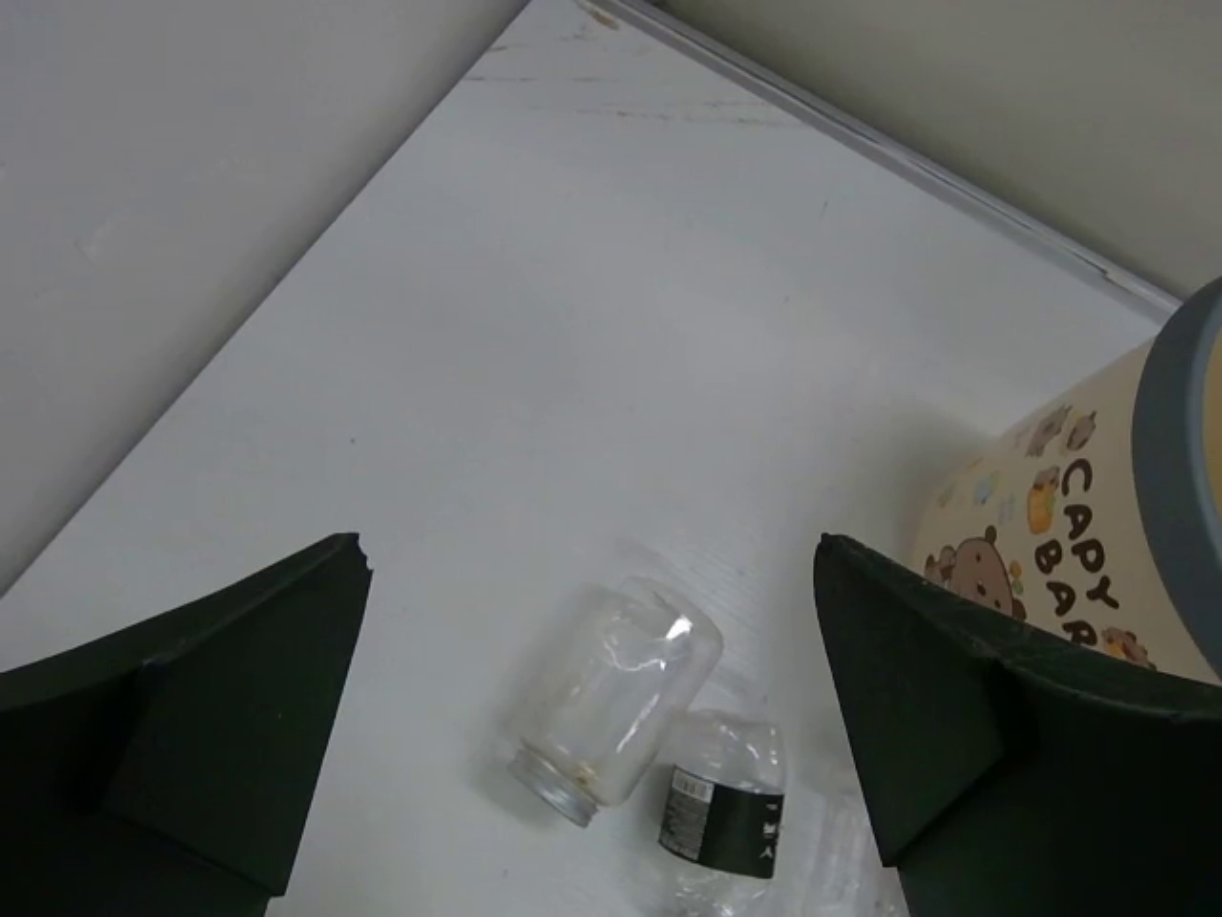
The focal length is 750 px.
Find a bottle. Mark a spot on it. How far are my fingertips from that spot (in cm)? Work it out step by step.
Where the fingertips would meet: pixel (587, 550), depth ≈ 14.9 cm
Bottle: pixel (608, 696), depth ≈ 40.9 cm
Forward = object depth - fingertip depth = 40.9 - 14.9 = 26.0 cm
Right of the fingertips ≈ 0.1 cm
Down from the fingertips ≈ 10.8 cm
Distance = √(forward² + right² + down²) = √(26.0² + 0.1² + 10.8²) = 28.2 cm
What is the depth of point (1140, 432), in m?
0.284
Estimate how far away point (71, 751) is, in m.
0.069
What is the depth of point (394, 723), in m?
0.432
